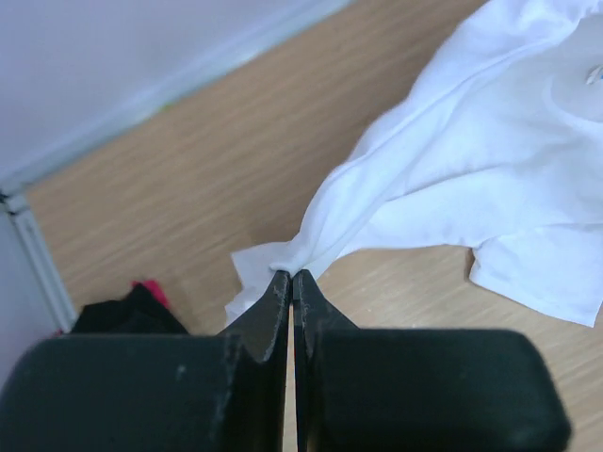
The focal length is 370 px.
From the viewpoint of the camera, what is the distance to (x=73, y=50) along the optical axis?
42.0 centimetres

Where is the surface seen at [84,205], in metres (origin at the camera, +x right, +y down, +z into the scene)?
(-0.314, -0.032, 0.529)

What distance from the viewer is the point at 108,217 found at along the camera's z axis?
1.718 feet

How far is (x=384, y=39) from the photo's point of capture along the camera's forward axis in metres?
0.517

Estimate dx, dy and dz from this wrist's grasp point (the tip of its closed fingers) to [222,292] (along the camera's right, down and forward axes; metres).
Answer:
(-0.104, 0.069, 0.351)

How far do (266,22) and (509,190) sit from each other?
0.405m

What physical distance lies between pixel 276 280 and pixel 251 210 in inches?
15.27

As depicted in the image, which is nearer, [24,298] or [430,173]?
[430,173]

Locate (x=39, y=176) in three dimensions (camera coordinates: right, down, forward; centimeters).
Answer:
(-39.9, -7.8, 55.4)

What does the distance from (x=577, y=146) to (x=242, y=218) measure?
43.9 centimetres

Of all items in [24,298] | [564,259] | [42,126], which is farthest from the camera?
[24,298]

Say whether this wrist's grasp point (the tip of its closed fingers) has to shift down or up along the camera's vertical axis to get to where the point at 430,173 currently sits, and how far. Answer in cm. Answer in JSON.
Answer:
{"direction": "up", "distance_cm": 8.7}

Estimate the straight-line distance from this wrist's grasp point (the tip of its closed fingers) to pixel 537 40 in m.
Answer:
0.292

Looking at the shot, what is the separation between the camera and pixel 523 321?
1.527 feet

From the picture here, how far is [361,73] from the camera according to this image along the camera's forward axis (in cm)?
51.4

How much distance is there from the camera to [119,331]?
0.437 m

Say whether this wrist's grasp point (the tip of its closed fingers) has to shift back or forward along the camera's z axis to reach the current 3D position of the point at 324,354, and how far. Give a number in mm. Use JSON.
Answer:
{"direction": "back", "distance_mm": 111}

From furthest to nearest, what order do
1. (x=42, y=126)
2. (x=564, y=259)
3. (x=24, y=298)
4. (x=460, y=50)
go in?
1. (x=24, y=298)
2. (x=42, y=126)
3. (x=564, y=259)
4. (x=460, y=50)

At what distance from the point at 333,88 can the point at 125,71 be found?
279mm

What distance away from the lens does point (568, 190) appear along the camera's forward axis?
457mm

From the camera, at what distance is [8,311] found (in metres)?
0.513

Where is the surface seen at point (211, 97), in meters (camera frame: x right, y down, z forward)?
(-0.130, -0.188, 0.529)

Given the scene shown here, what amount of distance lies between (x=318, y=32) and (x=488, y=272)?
40.2 centimetres

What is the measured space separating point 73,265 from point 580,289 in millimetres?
680

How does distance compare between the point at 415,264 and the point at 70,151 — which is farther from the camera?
the point at 70,151

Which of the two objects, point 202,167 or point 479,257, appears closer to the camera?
point 479,257

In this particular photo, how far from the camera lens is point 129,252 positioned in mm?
516
